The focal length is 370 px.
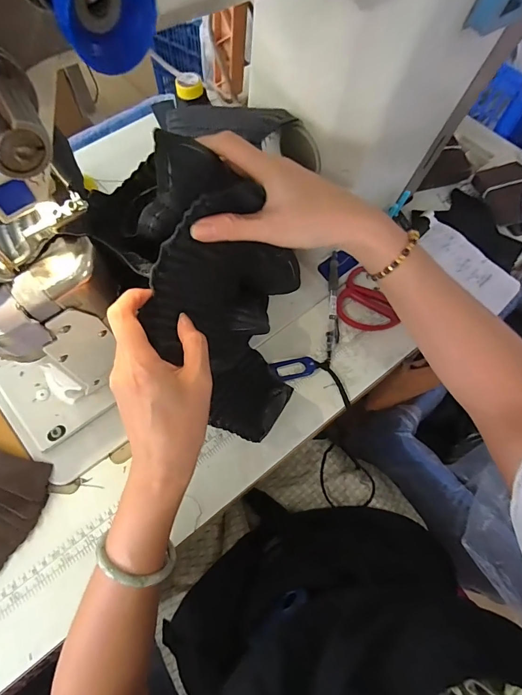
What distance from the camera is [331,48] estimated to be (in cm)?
26.9

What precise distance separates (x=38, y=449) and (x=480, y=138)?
0.71 metres

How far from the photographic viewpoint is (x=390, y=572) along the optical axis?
1.268ft

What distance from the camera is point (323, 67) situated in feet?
0.93

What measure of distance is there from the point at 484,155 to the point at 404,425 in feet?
1.34

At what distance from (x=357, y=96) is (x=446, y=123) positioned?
0.16 m

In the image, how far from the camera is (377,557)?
0.41 meters

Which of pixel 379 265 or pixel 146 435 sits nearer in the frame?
pixel 146 435

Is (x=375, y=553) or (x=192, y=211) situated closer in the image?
(x=192, y=211)

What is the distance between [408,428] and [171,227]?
0.45 meters

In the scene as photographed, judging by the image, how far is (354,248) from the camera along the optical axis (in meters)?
0.28

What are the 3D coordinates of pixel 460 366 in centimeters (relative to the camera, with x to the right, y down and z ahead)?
(17.0, 1.7, 31.5)

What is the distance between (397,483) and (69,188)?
1.965 ft

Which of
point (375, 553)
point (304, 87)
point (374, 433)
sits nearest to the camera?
point (304, 87)

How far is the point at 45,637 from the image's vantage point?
0.982ft

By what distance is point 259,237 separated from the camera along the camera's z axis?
0.28 meters

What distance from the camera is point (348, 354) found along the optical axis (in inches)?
16.51

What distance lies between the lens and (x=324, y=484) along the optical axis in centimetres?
51.1

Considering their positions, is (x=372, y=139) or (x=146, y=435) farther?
(x=372, y=139)

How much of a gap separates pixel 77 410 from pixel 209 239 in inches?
8.97

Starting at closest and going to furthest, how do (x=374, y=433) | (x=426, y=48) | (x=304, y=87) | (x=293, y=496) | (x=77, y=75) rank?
(x=426, y=48) < (x=304, y=87) < (x=293, y=496) < (x=374, y=433) < (x=77, y=75)

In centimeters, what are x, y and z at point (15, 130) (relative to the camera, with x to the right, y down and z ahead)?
(-6.8, -6.0, 10.5)

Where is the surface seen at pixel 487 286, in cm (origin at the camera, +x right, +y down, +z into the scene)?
(27.1, -7.1, 44.9)
